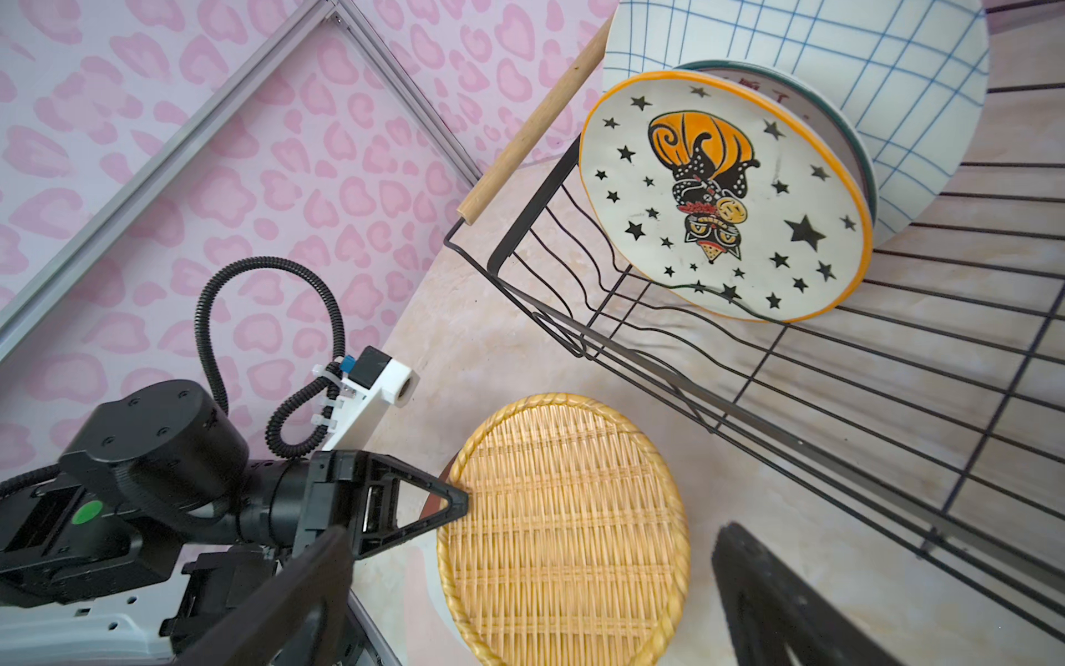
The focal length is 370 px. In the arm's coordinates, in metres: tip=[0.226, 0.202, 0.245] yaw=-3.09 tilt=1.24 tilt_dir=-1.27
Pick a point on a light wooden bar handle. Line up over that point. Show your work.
Light wooden bar handle: pixel (490, 183)
Spot straight below the gripper: (732, 619)
Error right in the picture ≈ -0.062 m
Error up in the picture ≈ 0.277 m
Picture right, in the arm's axes = (cos(yaw), sin(yaw)) = (cos(-3.09), sin(-3.09)) = (-0.999, -0.052)
Picture up, in the arm's axes = (-sin(yaw), cos(yaw)) = (0.052, -0.999)
Move = error right · picture right + error up · picture up = -0.062 · (-0.999, -0.052) + 0.277 · (0.052, -0.999) = (0.076, -0.273) m
Goal = tip + move = (0.226, 0.202) + (0.076, -0.273) = (0.302, -0.071) m
Length of the move = √(0.076² + (-0.273)²) = 0.283 m
Lined up already (within 0.02 m)? 0.283 ≥ 0.02, so no
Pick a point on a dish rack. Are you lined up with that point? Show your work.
Dish rack: pixel (878, 398)
Spot straight below the gripper: (732, 619)
Error right in the picture ≈ 0.133 m
Error up in the picture ≈ 0.110 m
Picture right, in the arm's axes = (cos(yaw), sin(yaw)) = (cos(-3.09), sin(-3.09)) = (-0.999, -0.052)
Picture up, in the arm's axes = (-sin(yaw), cos(yaw)) = (0.052, -0.999)
Move = error right · picture right + error up · picture up = 0.133 · (-0.999, -0.052) + 0.110 · (0.052, -0.999) = (-0.127, -0.117) m
Goal = tip + move = (0.226, 0.202) + (-0.127, -0.117) = (0.099, 0.085) m
Length of the move = √((-0.127)² + (-0.117)²) = 0.173 m
Lined up (within 0.02 m)? 0.173 ≥ 0.02, so no
